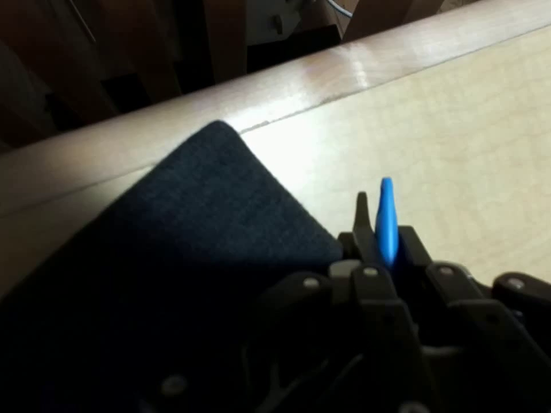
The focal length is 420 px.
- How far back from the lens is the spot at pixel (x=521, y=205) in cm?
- Approximately 19.5 cm
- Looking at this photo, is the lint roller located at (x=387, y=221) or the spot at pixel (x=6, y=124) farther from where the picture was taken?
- The spot at pixel (x=6, y=124)
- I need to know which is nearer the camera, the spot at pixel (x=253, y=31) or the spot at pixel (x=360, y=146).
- The spot at pixel (x=360, y=146)
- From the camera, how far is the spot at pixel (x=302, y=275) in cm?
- Approximately 12.2 cm
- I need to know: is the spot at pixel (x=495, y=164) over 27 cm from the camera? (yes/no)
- No
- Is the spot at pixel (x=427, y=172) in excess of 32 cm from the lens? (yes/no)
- No
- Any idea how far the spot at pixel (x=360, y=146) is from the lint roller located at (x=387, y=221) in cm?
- Approximately 3.9 cm
